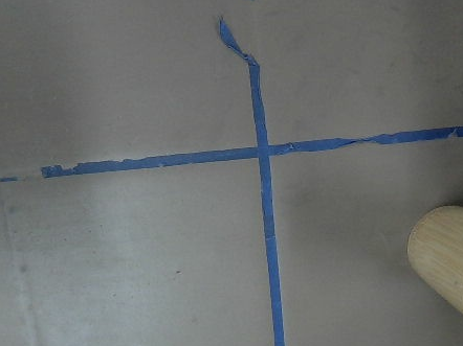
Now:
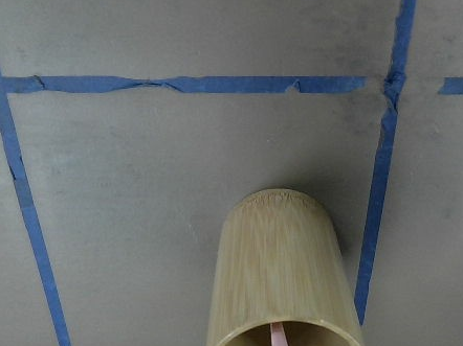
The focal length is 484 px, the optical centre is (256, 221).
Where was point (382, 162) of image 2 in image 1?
out of view
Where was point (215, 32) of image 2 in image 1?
[403, 105]
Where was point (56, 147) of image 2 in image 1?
[296, 191]
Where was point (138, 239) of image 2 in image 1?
[347, 257]
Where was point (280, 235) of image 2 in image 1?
out of view
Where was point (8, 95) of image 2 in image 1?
[270, 157]
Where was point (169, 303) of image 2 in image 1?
[366, 312]
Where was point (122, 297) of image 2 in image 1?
[330, 310]
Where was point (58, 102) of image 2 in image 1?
[302, 159]
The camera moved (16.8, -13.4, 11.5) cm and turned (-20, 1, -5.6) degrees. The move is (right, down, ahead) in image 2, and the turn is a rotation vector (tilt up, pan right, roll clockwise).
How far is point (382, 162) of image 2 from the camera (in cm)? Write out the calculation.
Match in image 1: out of view, so can't triangulate
Depth ≈ 30.9 cm
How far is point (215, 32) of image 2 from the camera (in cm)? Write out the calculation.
Match in image 1: (403, 105)
Lens distortion: small
Corrected for the turn = (403, 105) rotated by (20, -1, 5.6) degrees = (438, -79)
Shift in x = 438 − 215 = 223 px
Pixels from centre = 438 − 256 = 182 px
Depth = (focal length × move right − pixels from centre × move ahead) / shift = (484 × 16.8 − 182 × 11.5) / 223 = (8131.2 − 2093) / 223 = 6038.2 / 223 = 27.1 cm
